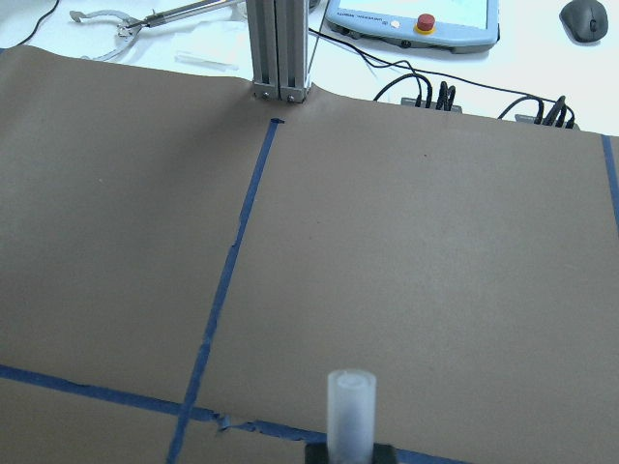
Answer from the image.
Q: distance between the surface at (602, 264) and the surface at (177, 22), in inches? approx. 29.9 in
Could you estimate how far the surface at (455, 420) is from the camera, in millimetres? approx. 375 mm
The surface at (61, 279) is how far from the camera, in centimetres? approx. 43.5 cm
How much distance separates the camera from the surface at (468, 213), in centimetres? approx. 48.4 cm
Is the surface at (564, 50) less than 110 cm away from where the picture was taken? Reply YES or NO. YES
